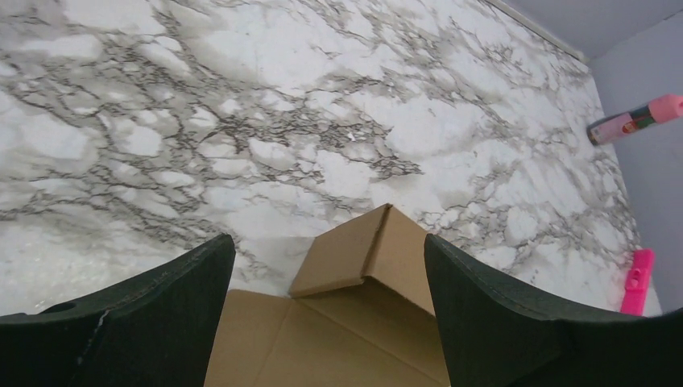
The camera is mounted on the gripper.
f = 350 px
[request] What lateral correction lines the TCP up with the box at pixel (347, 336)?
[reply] Right by 9 mm.
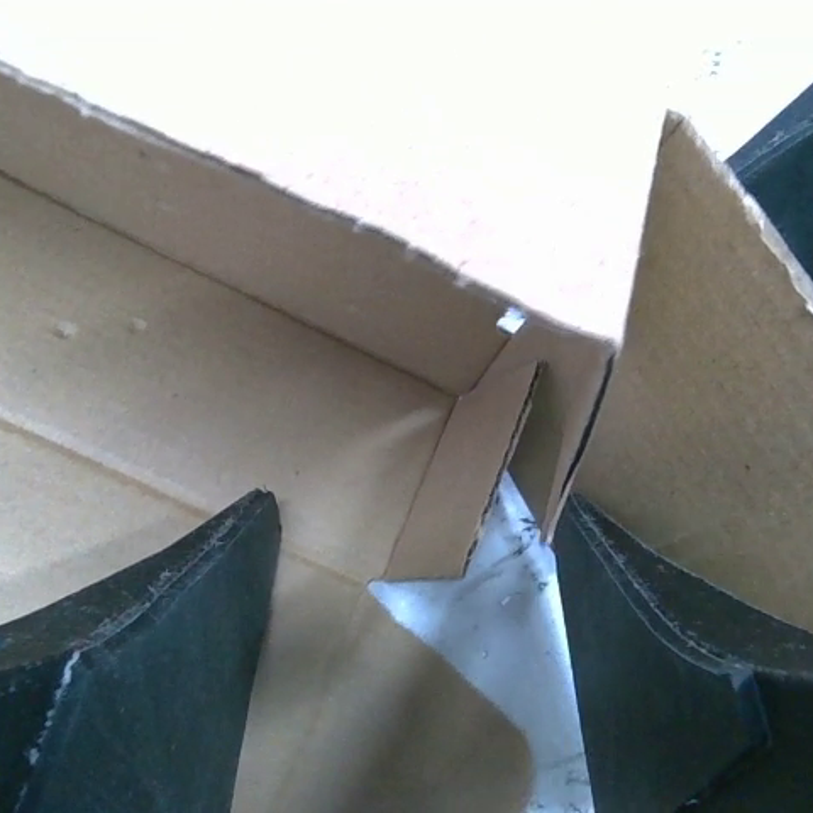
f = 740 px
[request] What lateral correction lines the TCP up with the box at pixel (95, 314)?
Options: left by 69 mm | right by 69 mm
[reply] left by 69 mm
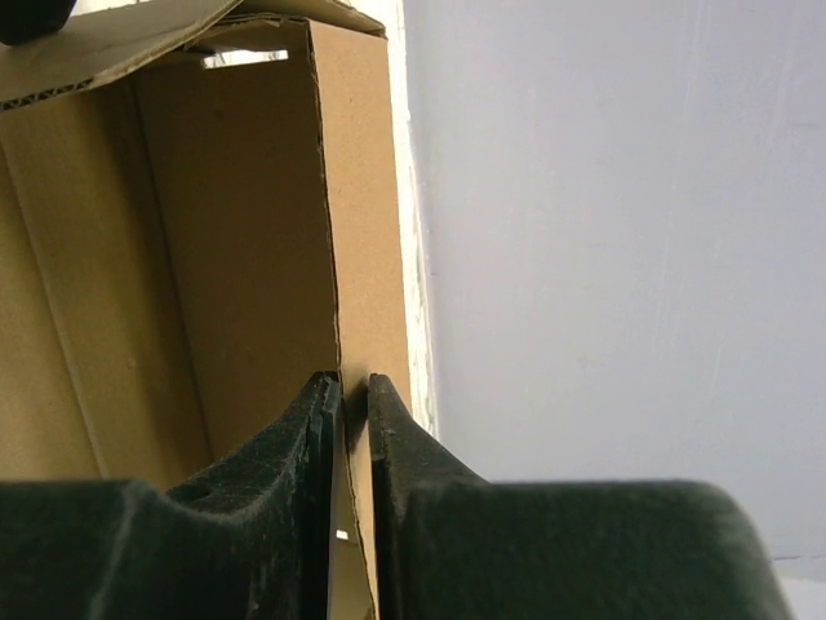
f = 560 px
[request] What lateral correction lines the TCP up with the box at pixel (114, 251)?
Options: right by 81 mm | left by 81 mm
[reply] left by 81 mm
